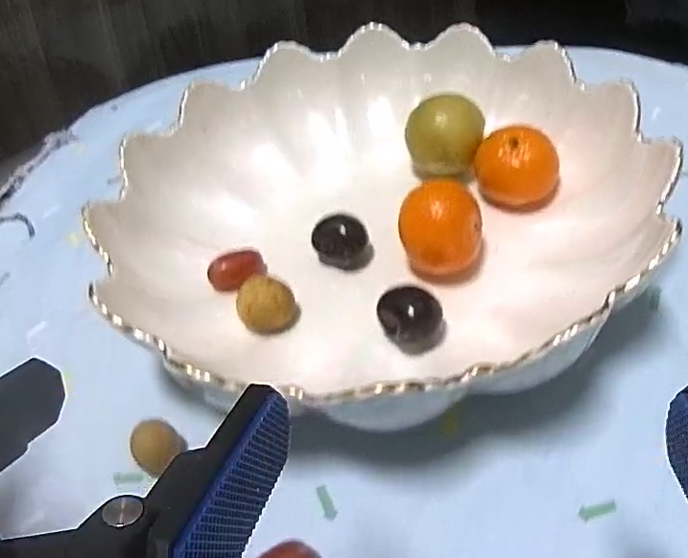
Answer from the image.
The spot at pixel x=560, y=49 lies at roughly 31.4cm from the camera.
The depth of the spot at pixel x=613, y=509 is 19.3cm.
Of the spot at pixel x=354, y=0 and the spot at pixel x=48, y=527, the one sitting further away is the spot at pixel x=354, y=0.
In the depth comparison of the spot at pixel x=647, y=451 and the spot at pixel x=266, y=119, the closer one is the spot at pixel x=647, y=451.
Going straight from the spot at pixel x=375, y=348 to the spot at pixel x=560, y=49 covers 20.8cm.
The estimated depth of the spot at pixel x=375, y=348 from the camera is 26.4cm.
